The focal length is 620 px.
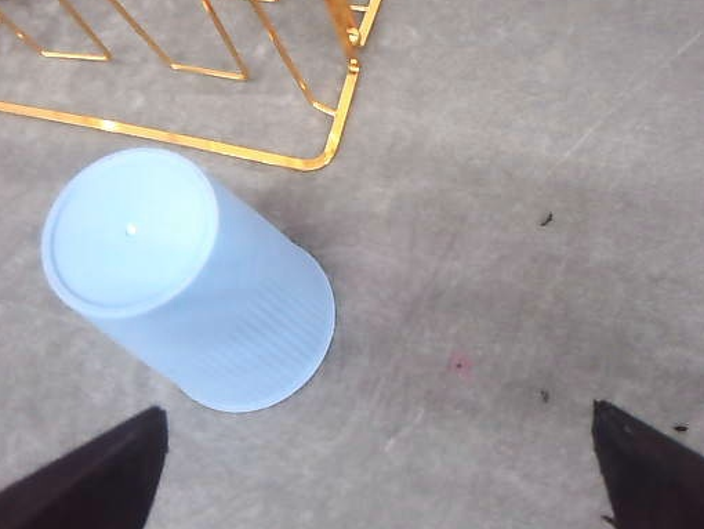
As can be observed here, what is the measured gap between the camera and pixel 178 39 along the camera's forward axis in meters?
0.356

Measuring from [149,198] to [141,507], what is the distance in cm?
11.0

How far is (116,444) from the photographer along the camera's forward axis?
10.6cm

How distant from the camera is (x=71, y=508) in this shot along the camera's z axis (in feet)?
0.294

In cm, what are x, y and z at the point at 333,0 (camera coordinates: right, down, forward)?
(-0.8, -11.7, 28.2)

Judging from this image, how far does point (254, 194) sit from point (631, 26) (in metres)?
0.206

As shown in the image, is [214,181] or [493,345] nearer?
[214,181]

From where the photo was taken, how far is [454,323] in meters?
0.275

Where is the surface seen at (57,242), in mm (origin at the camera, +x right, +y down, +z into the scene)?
(-90, -7, 197)

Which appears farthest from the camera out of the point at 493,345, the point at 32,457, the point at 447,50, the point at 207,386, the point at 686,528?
the point at 447,50

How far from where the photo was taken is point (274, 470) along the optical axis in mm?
268

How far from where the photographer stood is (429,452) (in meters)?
0.258

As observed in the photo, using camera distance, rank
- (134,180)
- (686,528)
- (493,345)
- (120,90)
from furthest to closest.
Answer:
(120,90) > (493,345) > (134,180) > (686,528)

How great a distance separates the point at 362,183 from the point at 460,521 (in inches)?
6.28

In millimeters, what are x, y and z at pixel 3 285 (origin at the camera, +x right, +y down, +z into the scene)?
(-174, 11, 323)

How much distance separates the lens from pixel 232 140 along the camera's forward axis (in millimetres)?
328

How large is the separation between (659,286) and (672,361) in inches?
1.28

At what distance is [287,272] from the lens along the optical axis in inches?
9.37

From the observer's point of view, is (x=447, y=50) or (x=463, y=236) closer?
(x=463, y=236)

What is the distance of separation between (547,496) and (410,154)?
167mm

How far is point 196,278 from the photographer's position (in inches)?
7.32

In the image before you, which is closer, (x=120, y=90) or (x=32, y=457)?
(x=32, y=457)

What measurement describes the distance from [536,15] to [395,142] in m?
0.100
